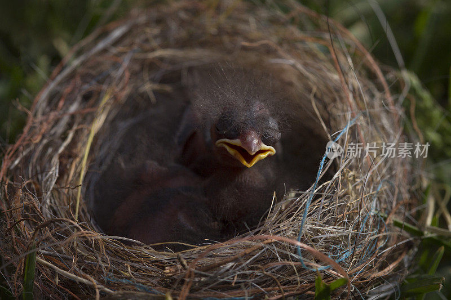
Input: Which is more close to camera, the surface at <102, 66> or the baby bird located at <234, 145>?
Output: The baby bird located at <234, 145>
Input: Let me know the depth of the surface at <266, 168>. Give it in cm.
Output: ~14.2 cm
Input: What's the camera depth reading for the surface at <130, 181> in cm?
Output: ~14.8 cm
Input: I'd like the distance from the camera to the surface at <227, 171>. Give it in cm.
Output: ~13.8 cm
Input: distance from the surface at <130, 181> to the baby bird located at <234, 145> in cm?
Output: ~3.4 cm
